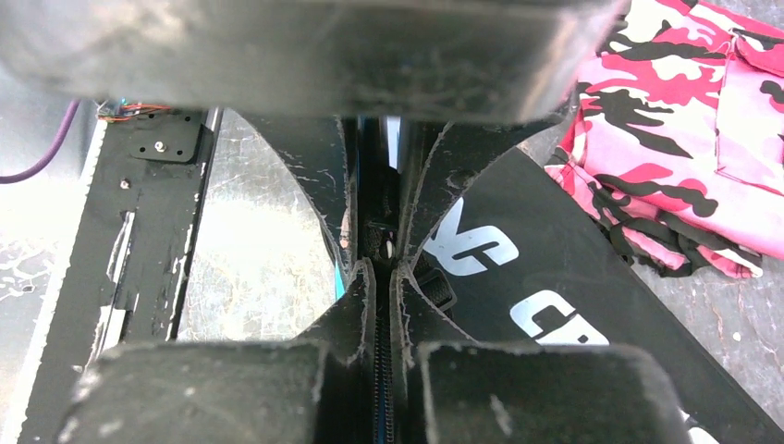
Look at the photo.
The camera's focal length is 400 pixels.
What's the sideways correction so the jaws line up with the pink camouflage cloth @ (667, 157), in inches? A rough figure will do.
right by 11 inches
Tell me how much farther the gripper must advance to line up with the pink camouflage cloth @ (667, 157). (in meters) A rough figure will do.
roughly 0.21 meters
